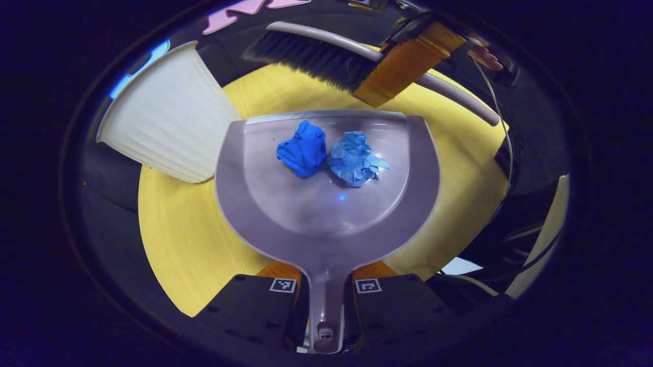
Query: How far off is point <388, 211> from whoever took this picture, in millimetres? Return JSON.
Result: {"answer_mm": 147}
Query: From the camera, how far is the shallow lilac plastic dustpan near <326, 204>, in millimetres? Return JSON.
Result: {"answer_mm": 152}
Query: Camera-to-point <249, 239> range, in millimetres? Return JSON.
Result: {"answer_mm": 110}
